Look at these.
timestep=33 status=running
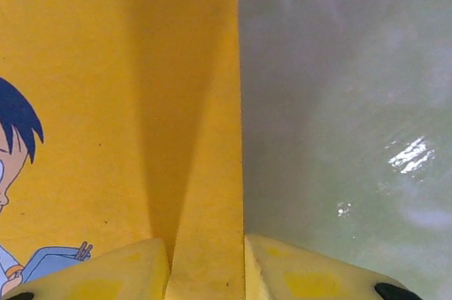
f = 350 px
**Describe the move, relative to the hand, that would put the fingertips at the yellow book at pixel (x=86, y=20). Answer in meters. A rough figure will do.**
left: 0.03m / up: 0.06m / forward: 0.02m

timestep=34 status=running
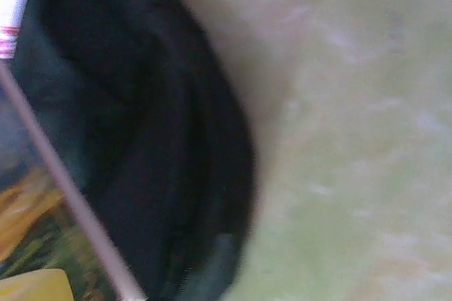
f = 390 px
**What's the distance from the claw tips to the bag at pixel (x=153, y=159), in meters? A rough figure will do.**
0.24m

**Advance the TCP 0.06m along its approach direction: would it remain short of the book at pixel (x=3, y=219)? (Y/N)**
Y

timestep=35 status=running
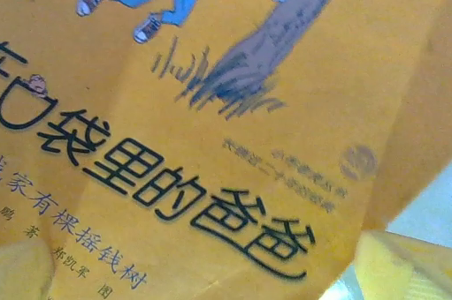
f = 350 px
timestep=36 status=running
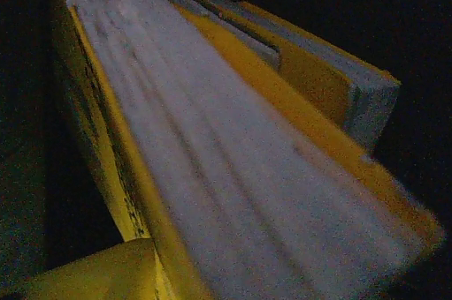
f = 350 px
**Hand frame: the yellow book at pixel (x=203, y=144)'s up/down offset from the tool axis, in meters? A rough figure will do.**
up: 0.04m

